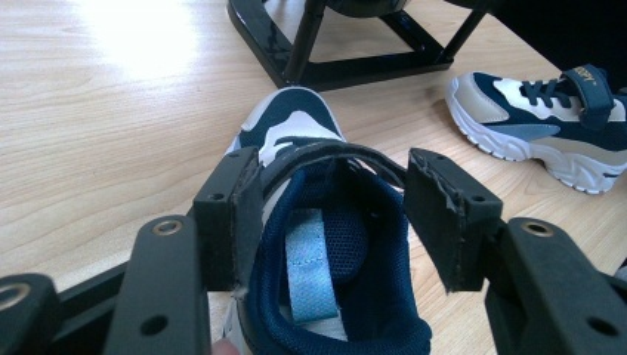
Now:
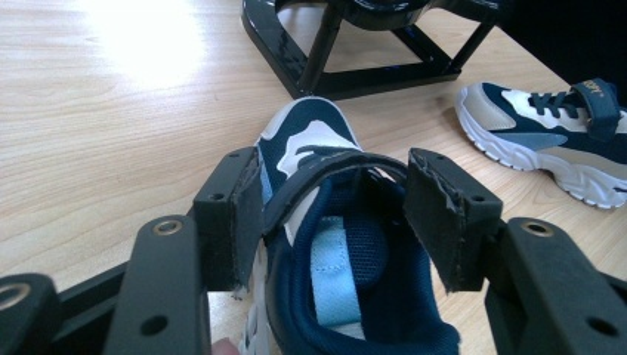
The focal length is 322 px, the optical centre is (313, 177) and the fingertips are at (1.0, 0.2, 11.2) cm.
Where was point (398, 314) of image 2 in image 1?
[375, 308]
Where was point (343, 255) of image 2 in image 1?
[321, 248]
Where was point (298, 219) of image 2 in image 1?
[268, 211]
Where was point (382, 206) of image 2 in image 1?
[361, 198]
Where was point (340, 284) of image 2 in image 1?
[317, 279]
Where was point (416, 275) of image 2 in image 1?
[393, 268]
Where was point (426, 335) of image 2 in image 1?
[398, 331]
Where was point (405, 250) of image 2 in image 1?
[384, 243]
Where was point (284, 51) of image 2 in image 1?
[272, 41]
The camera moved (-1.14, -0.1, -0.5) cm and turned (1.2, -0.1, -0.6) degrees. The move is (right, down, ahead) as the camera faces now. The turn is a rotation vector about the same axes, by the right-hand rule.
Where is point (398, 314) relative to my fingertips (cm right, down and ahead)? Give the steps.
In image 1: (375, 308)
Lens distortion: small
Without the rotation = (375, 308) rotated by (-1.2, 0.1, 0.6) degrees = (375, 317)
Shift in x = 375 - 398 = -23 px
Pixels from centre = 375 - 313 = 62 px
Depth = (focal length * move right - pixels from centre * move ahead) / shift = (322 * (-1.14) - 62 * (-0.5)) / (-23) = (-367.08 - (-31)) / (-23) = -336.08 / (-23) = 14.6 cm
Right of the camera = (x - centre x) * depth / focal length = (398 - 313) * 14.6 / 322 = 3.9 cm
Down from the camera = (y - centre y) * depth / focal length = (314 - 177) * 14.6 / 322 = 6.2 cm
From the fingertips = (right, down, depth) - fingertips = (3.9, 6.2, 14.6) - (1.0, 0.2, 11.2) = (2.9, 6.0, 3.4) cm
Between the fingers? no
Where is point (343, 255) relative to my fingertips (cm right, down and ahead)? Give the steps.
In image 1: (321, 248)
Lens distortion: small
Without the rotation = (321, 248) rotated by (-1.2, 0.1, 0.6) degrees = (321, 255)
Shift in x = 321 - 343 = -22 px
Pixels from centre = 321 - 313 = 8 px
Depth = (focal length * move right - pixels from centre * move ahead) / shift = (322 * (-1.14) - 8 * (-0.5)) / (-22) = (-367.08 - (-4)) / (-22) = -363.08 / (-22) = 16.5 cm
Right of the camera = (x - centre x) * depth / focal length = (343 - 313) * 16.5 / 322 = 1.5 cm
Down from the camera = (y - centre y) * depth / focal length = (255 - 177) * 16.5 / 322 = 4.0 cm
From the fingertips = (right, down, depth) - fingertips = (1.5, 4.0, 16.5) - (1.0, 0.2, 11.2) = (0.5, 3.8, 5.3) cm
Between the fingers? no
